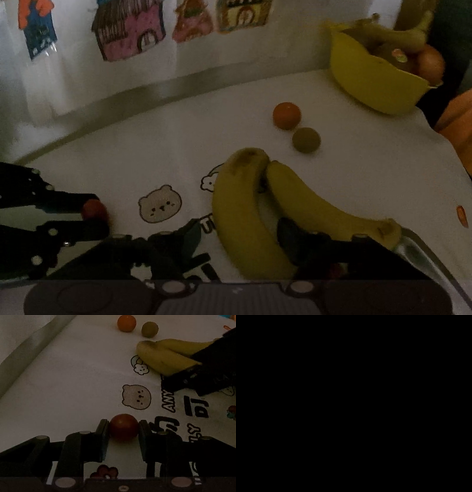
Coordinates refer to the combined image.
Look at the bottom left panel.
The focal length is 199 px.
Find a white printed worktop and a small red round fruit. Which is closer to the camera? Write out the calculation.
White printed worktop: at (74, 380), depth ≈ 21.7 cm
Small red round fruit: at (123, 426), depth ≈ 15.0 cm
Compare the depths: 15.0 < 21.7
Closer: small red round fruit
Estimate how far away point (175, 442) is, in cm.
9.0
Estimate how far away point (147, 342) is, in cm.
26.9
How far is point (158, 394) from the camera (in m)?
0.22
